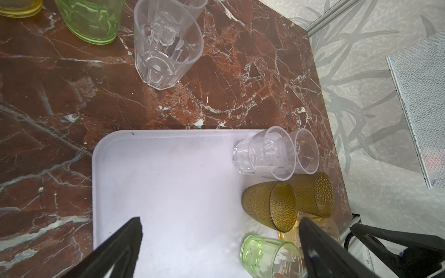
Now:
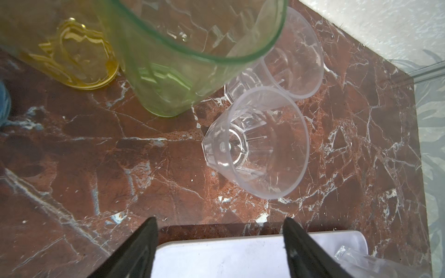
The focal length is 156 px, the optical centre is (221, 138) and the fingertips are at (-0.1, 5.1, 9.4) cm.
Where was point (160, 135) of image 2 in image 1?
[96, 58]
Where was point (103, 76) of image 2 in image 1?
[29, 4]
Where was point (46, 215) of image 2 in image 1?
[2, 113]
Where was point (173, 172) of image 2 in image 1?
[114, 87]
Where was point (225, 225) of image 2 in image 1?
[169, 126]
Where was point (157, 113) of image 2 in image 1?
[89, 40]
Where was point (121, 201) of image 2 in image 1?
[71, 106]
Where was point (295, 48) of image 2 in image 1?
out of view
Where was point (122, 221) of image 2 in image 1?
[75, 120]
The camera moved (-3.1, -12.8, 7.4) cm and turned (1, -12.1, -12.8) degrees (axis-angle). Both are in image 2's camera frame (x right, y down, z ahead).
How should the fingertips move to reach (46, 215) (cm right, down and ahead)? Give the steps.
Same point in image 1: (2, 113)
Lens distortion: small
Without the rotation = (2, 113) rotated by (-1, 12.1, 12.8) degrees = (86, 86)
Disparity in y = 86 - 215 = -129 px
Pixels from centre = 86 - 138 = -52 px
Depth = (focal length · move down - pixels from centre · move ahead) / disparity = (156 · (-12.8) - (-52) · 7.4) / (-129) = (-1996.8 - (-384.8)) / (-129) = -1612 / (-129) = 12.5 cm
Right of the camera ≈ -14.1 cm
Down from the camera ≈ 5.8 cm
Offset = (right, down, depth) - fingertips = (-14.1, 5.8, 12.5) - (-0.1, 5.1, 9.4) = (-14.0, 0.7, 3.1) cm
Is that point where the fingertips would close? no
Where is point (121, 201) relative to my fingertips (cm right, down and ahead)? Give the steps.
Same point in image 1: (71, 106)
Lens distortion: small
Without the rotation = (71, 106) rotated by (-1, 12.1, 12.8) degrees = (133, 89)
Disparity in y = 89 - 201 = -112 px
Pixels from centre = 89 - 138 = -49 px
Depth = (focal length · move down - pixels from centre · move ahead) / disparity = (156 · (-12.8) - (-49) · 7.4) / (-112) = (-1996.8 - (-362.6)) / (-112) = -1634.2 / (-112) = 14.6 cm
Right of the camera ≈ -9.4 cm
Down from the camera ≈ 5.5 cm
Offset = (right, down, depth) - fingertips = (-9.4, 5.5, 14.6) - (-0.1, 5.1, 9.4) = (-9.3, 0.4, 5.2) cm
Is that point where the fingertips would close? no
